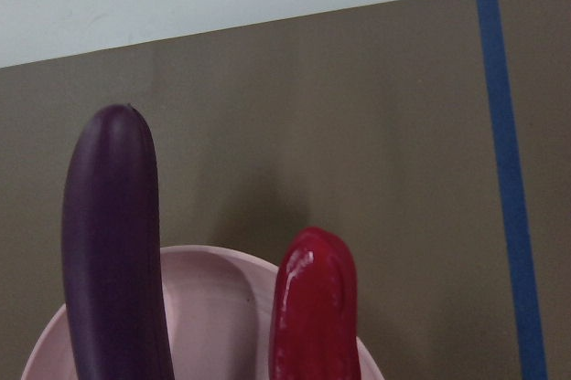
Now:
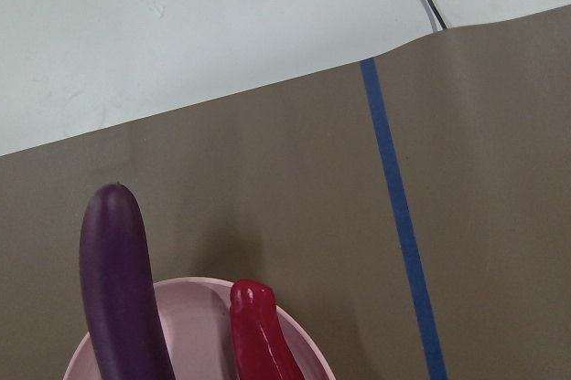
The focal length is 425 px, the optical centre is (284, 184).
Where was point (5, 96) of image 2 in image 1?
[21, 11]
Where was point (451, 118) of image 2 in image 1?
out of view
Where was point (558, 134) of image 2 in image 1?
out of view
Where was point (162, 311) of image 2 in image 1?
[167, 284]
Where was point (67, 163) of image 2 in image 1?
[73, 85]
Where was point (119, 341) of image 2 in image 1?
[103, 320]
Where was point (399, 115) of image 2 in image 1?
[524, 66]
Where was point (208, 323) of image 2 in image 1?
[224, 310]
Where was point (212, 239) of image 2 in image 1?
[244, 202]
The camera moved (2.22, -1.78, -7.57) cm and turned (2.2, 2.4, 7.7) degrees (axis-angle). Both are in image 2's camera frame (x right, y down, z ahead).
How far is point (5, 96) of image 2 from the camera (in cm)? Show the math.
Match in image 1: (21, 11)
Lens distortion: small
With the camera's turn undone = (21, 11) rotated by (-2.2, -2.4, -7.7) degrees = (-21, 63)
Disparity in y = 63 − 96 = -33 px
Pixels from centre = 63 − 184 = -121 px
Depth = (focal length × move down − pixels from centre × move ahead) ÷ disparity = (425 × (-1.78) − (-121) × (-7.57)) ÷ (-33) = (-756.5 − 915.97) ÷ (-33) = -1672.47 ÷ (-33) = 50.7 cm
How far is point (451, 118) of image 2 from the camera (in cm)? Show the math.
Match in image 1: out of view, so can't triangulate
Depth ≈ 28.2 cm
